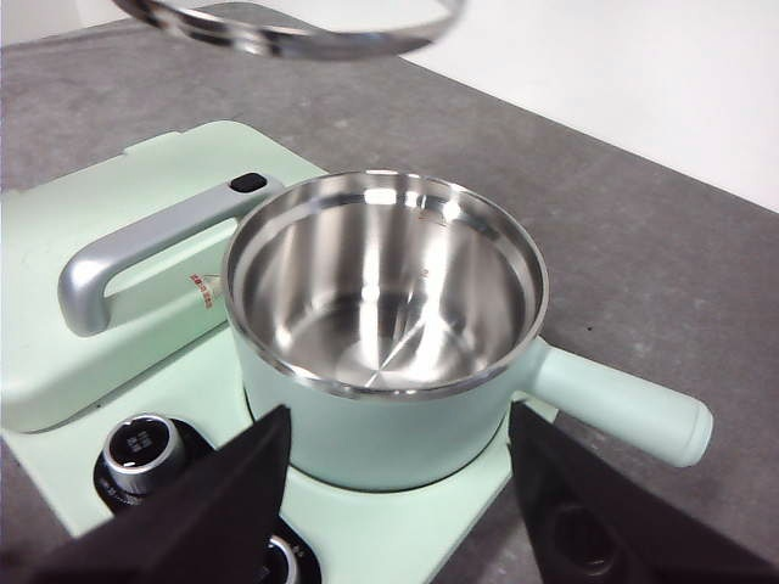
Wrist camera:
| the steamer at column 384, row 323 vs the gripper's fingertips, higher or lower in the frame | higher |
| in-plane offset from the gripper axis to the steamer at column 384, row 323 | 0.010 metres to the left / 0.072 metres down |
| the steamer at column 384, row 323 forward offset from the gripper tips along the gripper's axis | 0.210 metres |
